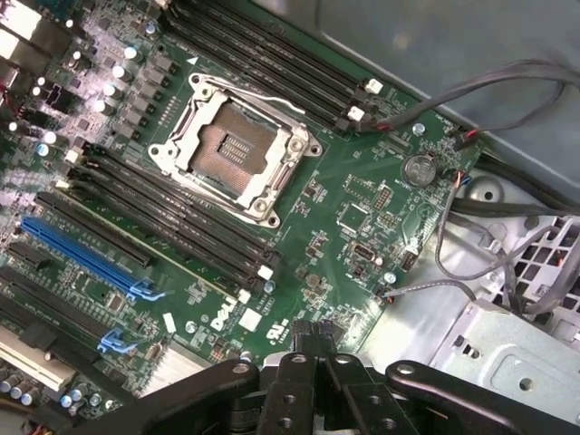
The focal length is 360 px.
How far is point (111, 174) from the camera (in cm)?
24.3
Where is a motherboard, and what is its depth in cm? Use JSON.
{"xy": [196, 201], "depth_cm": 24.5}
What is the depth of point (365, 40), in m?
0.211
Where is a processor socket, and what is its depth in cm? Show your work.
Position in the image: (234, 149)
Opposite edges: (182, 114), (290, 176)
Apparent size = √((290 - 182)² + (176 - 114)²) = 125 px
Real size ≈ 8.4 cm
Depth = focal length × real size / apparent size = 360 × 8.4 / 125 = 24.2 cm
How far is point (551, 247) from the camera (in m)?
0.222
